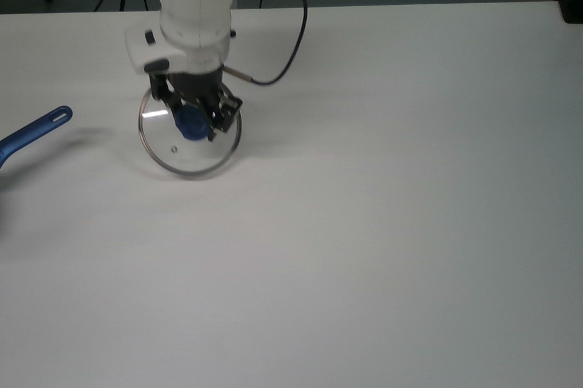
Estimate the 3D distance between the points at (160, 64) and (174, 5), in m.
0.088
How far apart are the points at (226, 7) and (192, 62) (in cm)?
8.5
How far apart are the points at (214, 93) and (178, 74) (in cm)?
6.5
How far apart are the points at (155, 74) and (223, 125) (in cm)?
12.1
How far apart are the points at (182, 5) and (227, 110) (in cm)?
19.9
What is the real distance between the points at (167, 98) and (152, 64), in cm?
16.2
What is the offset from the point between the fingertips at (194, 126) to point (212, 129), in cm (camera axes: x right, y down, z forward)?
3.0, 1.0, -3.4
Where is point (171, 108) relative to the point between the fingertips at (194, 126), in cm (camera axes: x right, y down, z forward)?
-3.4, -2.4, -2.3
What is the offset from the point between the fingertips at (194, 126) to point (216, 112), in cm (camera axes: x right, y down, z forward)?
3.8, -1.4, -4.7
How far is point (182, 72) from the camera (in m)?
0.714
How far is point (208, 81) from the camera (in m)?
0.732
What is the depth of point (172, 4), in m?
0.609
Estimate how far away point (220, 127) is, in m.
0.823
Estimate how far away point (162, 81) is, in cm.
80.3
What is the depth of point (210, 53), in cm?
67.4
